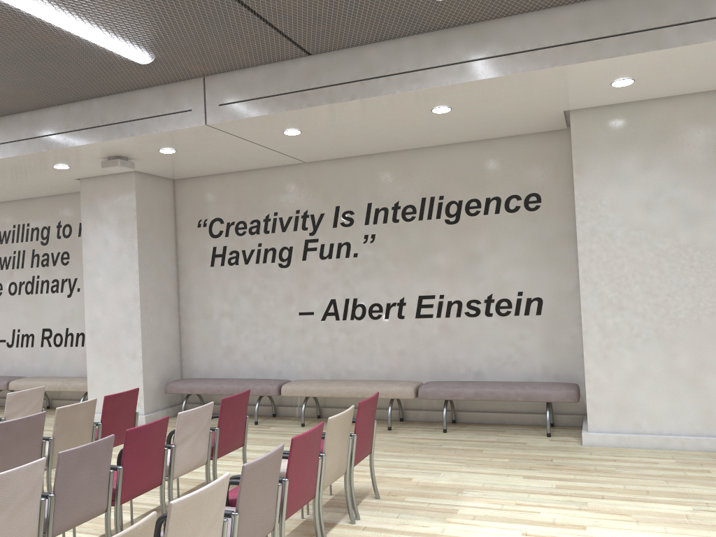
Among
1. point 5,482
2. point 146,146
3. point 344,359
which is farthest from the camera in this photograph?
point 344,359

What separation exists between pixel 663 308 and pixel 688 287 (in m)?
0.31

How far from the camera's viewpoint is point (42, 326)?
10360 millimetres

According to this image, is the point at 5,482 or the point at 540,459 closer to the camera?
the point at 5,482

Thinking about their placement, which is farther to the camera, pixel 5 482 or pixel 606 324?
pixel 606 324

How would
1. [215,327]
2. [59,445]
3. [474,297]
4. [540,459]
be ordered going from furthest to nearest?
[215,327], [474,297], [540,459], [59,445]

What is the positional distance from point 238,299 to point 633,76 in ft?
19.2

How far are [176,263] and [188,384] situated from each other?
189 centimetres

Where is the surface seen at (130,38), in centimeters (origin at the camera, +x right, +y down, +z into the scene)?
(-197, -199, 536)

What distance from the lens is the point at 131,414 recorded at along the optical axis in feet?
19.5

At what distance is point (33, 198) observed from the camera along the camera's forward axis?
10.5 metres

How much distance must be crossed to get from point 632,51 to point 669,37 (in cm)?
28

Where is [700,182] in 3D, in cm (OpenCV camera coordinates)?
(337, -86, 610)

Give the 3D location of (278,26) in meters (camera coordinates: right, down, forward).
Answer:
(-0.67, -2.06, 5.26)

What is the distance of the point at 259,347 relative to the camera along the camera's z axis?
8.86 meters

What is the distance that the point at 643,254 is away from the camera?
6.28m

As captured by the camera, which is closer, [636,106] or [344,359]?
[636,106]

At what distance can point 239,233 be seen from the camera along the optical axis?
29.5ft

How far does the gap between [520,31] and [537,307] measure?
343 centimetres

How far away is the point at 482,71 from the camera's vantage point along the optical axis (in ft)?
17.6

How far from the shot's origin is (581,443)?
652 cm

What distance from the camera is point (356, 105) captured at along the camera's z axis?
5941 mm

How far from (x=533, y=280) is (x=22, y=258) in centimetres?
841
